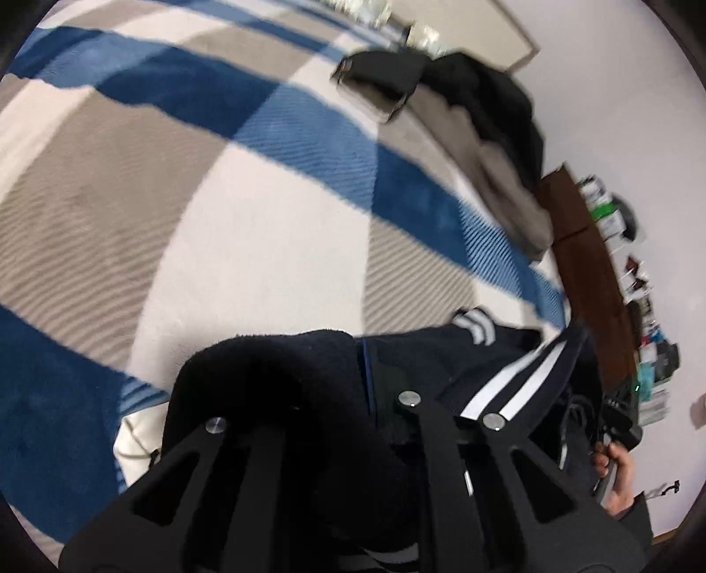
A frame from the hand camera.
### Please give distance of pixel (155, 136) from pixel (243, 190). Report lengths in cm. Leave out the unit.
8.8

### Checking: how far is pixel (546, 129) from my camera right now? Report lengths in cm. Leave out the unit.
127.2

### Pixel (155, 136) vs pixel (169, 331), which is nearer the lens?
pixel (169, 331)

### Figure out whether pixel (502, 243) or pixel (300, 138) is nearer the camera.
pixel (300, 138)

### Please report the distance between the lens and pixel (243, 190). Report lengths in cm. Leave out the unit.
17.1

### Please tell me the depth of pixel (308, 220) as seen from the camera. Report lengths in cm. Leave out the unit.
19.6

